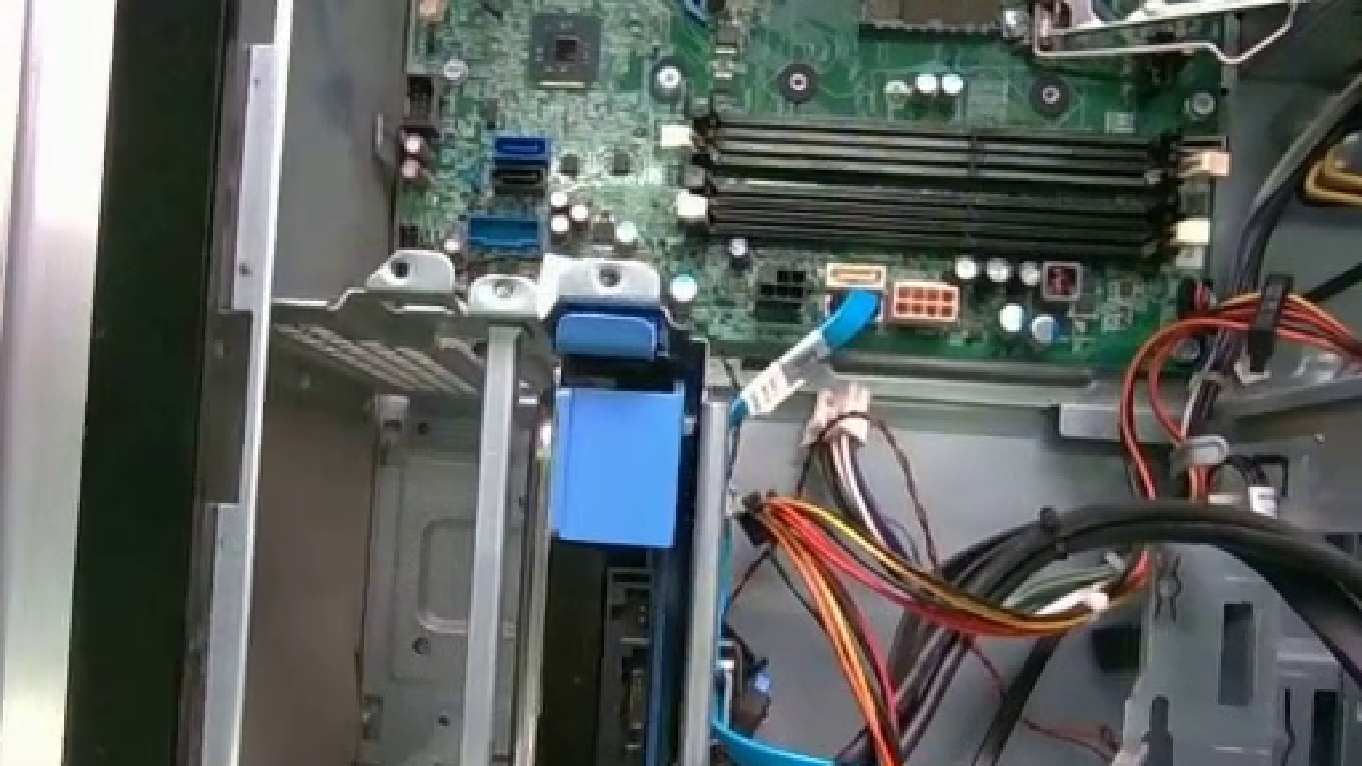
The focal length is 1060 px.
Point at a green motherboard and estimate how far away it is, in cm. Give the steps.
Position in the image: (772, 41)
Opposite edges: (410, 91), (1222, 110)
Size in the image = √((1222 − 410)² + (110 − 91)²) = 812 px
Real size ≈ 24.3 cm
Distance = focal length × real size ÷ size in the image = 1060 × 24.3 ÷ 812 = 31.7 cm
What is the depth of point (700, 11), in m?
0.309
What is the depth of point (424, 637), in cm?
33.9
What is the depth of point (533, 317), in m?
0.181
